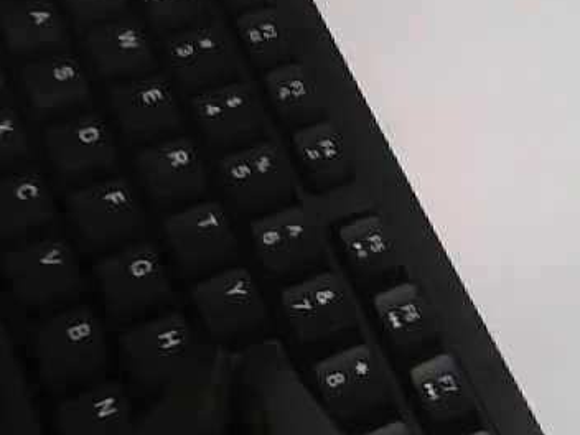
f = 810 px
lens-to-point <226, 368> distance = 11 centimeters
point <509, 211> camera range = 24 centimeters
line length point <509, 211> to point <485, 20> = 6 centimeters
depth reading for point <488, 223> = 24 centimeters
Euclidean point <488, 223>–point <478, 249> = 1 centimeter
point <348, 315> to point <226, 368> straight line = 9 centimeters
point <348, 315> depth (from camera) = 20 centimeters
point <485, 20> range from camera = 26 centimeters
